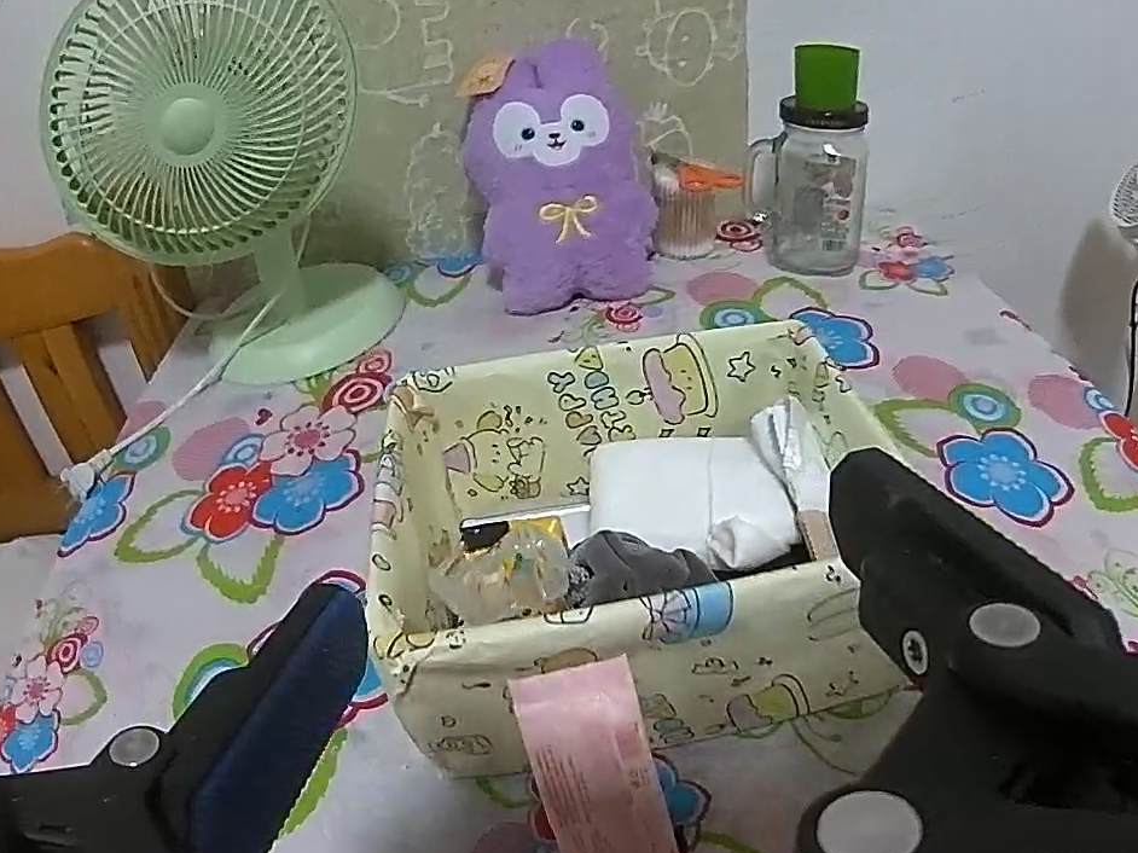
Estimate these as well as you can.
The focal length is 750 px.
Between the pink packet and the yellow cartoon-print box, the nearer to the camera turns out to be the pink packet.
The distance from the camera to the green fan is 0.344 m.
The true width of the purple plush toy is 0.121 m.
